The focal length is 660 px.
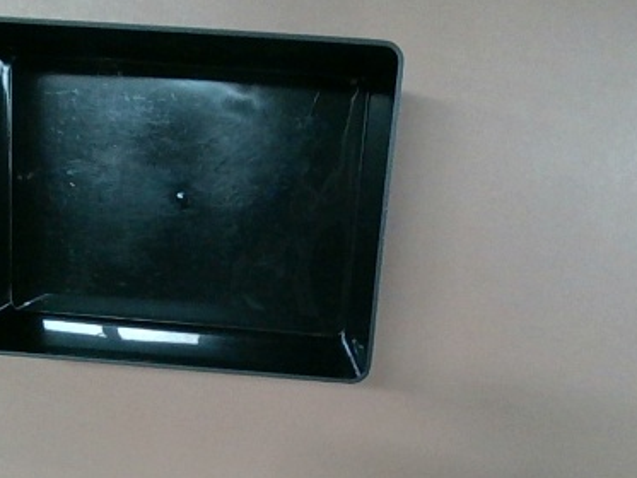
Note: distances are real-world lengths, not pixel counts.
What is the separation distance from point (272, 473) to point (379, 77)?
34.8cm

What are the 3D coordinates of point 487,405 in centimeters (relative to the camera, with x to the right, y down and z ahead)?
(14.7, 14.6, 58.2)

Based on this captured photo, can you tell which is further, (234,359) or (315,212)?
(315,212)

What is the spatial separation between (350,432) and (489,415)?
0.399 ft

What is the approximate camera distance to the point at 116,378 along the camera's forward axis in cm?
56.5

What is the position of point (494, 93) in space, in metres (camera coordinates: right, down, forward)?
(0.141, -0.117, 0.561)

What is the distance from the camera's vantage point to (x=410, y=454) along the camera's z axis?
1.911ft

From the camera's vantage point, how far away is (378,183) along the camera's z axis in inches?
20.68

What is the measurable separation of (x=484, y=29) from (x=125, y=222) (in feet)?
1.090

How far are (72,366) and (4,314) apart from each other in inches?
2.89

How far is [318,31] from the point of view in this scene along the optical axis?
550 millimetres

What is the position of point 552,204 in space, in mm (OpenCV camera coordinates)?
(192, -28, 570)

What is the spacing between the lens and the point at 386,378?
0.576m

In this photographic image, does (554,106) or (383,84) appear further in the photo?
(554,106)

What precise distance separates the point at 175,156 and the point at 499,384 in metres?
0.341

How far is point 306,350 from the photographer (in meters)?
0.551

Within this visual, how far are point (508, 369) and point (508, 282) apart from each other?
3.00 inches

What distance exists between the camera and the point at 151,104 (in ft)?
1.797

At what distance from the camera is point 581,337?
581 millimetres

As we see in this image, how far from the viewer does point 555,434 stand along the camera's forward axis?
1.926ft

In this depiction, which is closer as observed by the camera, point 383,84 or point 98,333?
point 383,84
